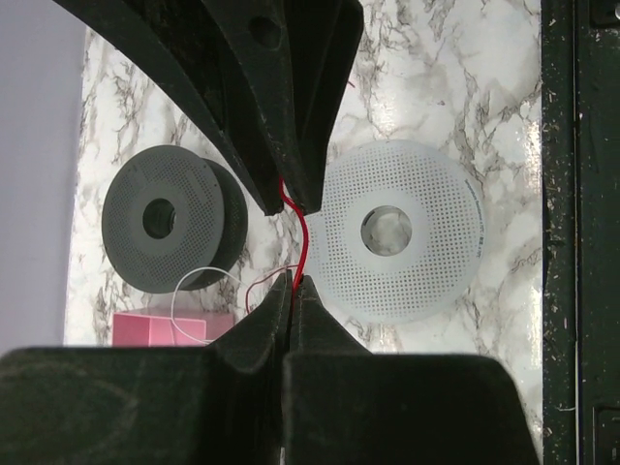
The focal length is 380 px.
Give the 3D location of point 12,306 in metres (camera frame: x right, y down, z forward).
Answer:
(-0.455, 0.105, 0.568)

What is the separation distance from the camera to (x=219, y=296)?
0.545m

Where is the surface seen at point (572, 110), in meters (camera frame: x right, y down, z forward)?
(0.293, -0.143, 0.424)

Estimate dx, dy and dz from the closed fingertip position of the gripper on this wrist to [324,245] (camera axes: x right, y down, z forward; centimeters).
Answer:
(1.9, -0.9, 28.1)

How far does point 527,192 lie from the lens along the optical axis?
42.7cm

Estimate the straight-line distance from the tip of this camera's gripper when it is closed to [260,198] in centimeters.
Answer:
3.8

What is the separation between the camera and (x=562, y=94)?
1.404 feet

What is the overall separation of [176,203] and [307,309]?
0.436 m

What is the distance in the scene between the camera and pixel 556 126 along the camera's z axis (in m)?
0.428

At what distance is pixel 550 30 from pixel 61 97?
0.726m

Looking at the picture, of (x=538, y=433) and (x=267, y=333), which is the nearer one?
(x=267, y=333)

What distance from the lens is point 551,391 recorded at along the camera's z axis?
1.369ft

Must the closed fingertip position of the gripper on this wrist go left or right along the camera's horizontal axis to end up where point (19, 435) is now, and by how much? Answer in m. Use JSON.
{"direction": "left", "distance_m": 0.017}

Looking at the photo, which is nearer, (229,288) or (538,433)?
(538,433)

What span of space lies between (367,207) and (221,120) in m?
0.304

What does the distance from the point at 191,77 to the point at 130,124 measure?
0.586m

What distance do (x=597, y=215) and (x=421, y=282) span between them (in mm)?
207

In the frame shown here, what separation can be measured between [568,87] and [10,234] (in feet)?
2.547

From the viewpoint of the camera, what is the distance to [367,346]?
47.4cm

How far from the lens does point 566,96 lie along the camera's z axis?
1.399 ft

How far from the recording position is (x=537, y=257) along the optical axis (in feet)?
1.378

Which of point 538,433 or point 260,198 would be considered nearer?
point 260,198

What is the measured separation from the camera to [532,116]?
16.96 inches

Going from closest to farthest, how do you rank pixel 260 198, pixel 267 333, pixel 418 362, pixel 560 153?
pixel 418 362 < pixel 267 333 < pixel 260 198 < pixel 560 153

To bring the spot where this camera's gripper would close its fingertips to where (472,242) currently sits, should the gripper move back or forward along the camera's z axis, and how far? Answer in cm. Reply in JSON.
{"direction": "forward", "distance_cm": 23.2}

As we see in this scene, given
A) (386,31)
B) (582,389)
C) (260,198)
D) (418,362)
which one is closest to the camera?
(418,362)

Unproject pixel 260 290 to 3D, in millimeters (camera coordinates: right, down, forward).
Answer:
(-72, 73, 525)
